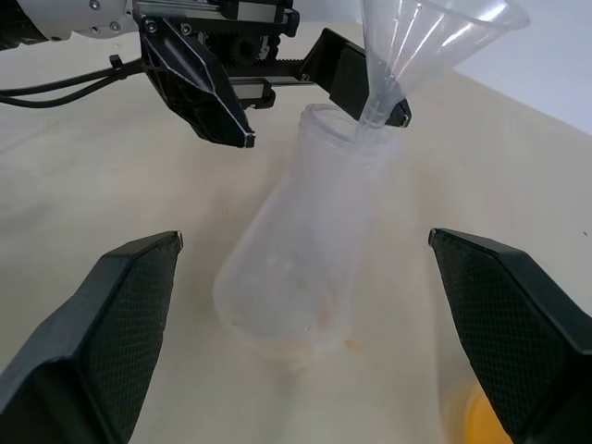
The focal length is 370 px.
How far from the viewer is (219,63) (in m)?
0.125

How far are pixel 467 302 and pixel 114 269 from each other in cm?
7.5

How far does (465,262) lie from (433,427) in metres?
0.152

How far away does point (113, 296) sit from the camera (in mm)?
63

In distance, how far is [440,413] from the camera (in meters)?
0.198

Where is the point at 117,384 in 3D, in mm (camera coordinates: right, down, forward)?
(-31, 29, 63)

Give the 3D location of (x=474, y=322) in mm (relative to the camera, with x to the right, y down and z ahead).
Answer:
(40, 22, 79)

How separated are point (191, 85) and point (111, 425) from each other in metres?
0.101

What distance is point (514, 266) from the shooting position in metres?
0.070

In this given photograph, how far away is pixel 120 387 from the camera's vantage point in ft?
0.213

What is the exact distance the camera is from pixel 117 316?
0.063 meters

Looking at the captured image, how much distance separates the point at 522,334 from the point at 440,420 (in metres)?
0.161

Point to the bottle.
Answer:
(302, 250)

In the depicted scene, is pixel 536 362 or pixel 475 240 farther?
pixel 475 240

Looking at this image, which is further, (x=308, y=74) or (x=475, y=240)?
(x=308, y=74)

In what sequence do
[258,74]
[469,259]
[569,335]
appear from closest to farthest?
[569,335], [469,259], [258,74]

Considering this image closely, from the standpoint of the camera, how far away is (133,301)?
0.070m

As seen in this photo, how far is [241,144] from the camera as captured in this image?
123 mm
